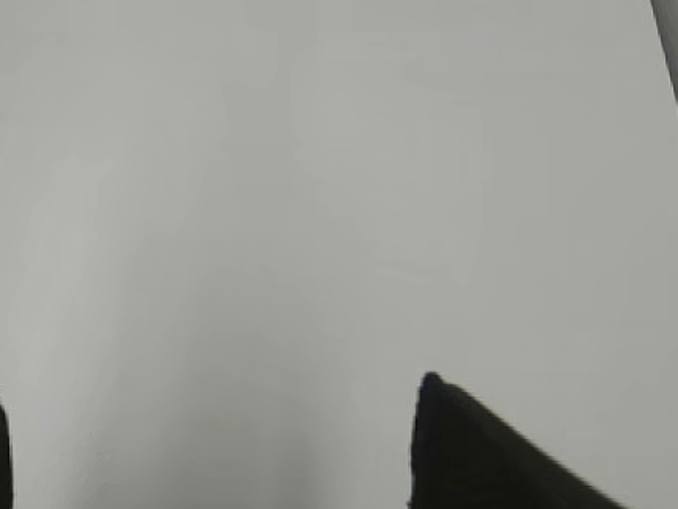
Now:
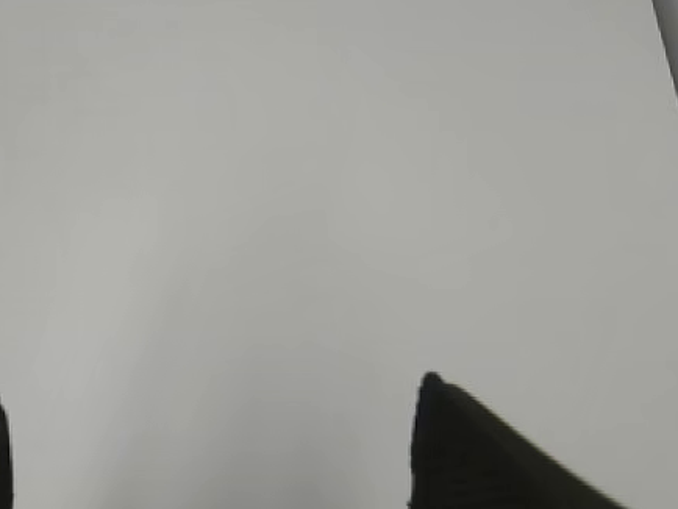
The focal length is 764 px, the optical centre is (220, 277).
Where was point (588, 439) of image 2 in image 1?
[564, 361]
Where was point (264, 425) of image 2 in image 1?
[242, 372]
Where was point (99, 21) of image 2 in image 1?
out of view
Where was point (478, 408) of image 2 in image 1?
on the gripper
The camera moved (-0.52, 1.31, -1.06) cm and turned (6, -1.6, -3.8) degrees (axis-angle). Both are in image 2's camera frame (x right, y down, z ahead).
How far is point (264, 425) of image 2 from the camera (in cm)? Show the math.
In image 1: (242, 372)
Lens distortion: small
With the camera's turn undone = (242, 372) rotated by (-6, 1.6, 3.8) degrees = (255, 457)
Disparity in y = 457 - 425 = 32 px
Pixels from centre = 457 - 277 = 180 px
Depth = (focal length * move down - pixels from centre * move ahead) / disparity = (764 * 1.31 - 180 * (-1.06)) / 32 = (1000.84 - (-190.8)) / 32 = 1191.64 / 32 = 37.2 cm
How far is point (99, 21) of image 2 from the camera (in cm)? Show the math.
In image 1: out of view, so can't triangulate
Depth ~ 51.3 cm
